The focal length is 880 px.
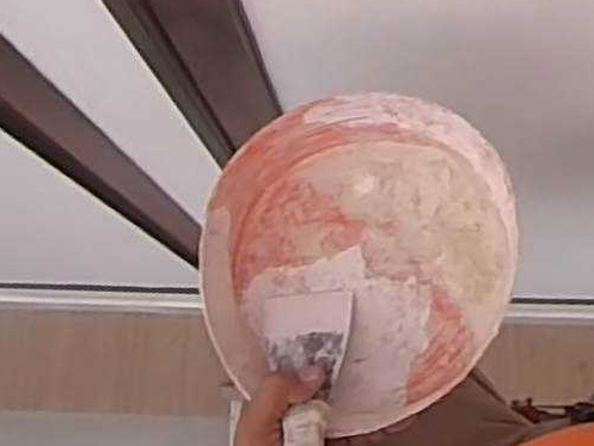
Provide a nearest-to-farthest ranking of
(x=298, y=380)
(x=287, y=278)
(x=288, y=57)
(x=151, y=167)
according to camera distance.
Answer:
(x=298, y=380) → (x=287, y=278) → (x=288, y=57) → (x=151, y=167)

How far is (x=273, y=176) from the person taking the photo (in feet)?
2.023

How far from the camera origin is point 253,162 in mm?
593

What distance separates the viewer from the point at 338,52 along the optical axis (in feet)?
2.377

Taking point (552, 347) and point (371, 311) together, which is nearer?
point (371, 311)

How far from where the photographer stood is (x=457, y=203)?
0.595 m

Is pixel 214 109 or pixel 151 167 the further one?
pixel 151 167

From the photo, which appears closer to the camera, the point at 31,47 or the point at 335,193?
the point at 335,193

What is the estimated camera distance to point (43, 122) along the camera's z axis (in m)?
0.975

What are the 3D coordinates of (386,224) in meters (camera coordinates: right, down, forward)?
(0.063, 0.001, 0.613)

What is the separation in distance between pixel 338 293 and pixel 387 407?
0.274 feet

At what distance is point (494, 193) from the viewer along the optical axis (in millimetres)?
569

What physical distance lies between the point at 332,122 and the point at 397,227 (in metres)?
0.086

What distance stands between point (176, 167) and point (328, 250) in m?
0.540

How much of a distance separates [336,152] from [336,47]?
13.0cm

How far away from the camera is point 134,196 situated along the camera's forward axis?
1.194 metres

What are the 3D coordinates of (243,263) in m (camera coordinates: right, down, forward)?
(-0.036, 0.028, 0.621)

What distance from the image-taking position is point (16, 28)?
754mm

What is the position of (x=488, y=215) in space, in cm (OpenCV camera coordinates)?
(13.0, -0.5, 58.8)

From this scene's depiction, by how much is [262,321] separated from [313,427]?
9.5 cm

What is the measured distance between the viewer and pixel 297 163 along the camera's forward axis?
0.623 metres

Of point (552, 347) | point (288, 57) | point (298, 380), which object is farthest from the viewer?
point (552, 347)

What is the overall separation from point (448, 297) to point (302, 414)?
0.127 metres
